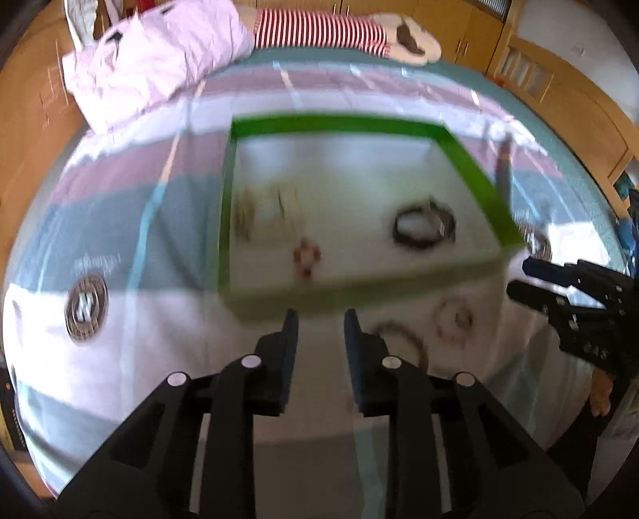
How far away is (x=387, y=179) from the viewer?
0.299 metres

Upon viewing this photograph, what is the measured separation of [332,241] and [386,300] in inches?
3.13

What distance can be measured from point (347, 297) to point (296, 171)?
0.596ft

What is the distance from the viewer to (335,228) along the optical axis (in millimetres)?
252

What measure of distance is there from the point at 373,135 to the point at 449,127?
0.895 ft

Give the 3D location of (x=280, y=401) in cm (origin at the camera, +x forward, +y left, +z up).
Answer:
(6.5, 1.2, -4.5)

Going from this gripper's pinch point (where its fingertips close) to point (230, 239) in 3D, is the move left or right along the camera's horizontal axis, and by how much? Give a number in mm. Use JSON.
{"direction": "left", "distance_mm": 73}

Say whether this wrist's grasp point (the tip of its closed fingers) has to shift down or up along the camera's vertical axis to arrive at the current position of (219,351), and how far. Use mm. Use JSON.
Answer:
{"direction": "down", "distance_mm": 46}

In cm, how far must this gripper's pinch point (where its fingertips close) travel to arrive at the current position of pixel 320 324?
7.5

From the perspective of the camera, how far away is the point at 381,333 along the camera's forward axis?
0.661ft

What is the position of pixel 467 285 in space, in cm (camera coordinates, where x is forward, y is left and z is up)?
(23.3, -16.1, -3.4)

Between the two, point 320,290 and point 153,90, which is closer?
point 320,290

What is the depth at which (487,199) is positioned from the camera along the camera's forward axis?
0.230m

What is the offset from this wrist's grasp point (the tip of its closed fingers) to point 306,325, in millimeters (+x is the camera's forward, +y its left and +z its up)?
(69, 11, -25)

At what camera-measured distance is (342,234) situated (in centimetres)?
25.0

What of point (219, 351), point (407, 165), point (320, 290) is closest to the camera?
point (320, 290)

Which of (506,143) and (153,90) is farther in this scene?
(506,143)

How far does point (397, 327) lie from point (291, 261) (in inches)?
4.51

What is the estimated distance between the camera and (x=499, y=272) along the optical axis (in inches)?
9.62

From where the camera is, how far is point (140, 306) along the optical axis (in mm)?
188

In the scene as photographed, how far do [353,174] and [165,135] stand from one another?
1.063 feet

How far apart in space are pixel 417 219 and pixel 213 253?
22.7 centimetres

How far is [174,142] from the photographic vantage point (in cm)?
31.1

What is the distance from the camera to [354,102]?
16.43 inches

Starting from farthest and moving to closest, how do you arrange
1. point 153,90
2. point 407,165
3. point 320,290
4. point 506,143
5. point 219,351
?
point 506,143, point 153,90, point 407,165, point 219,351, point 320,290

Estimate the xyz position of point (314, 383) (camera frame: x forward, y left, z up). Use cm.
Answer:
(17.6, 0.3, -10.3)

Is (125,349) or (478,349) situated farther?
(478,349)
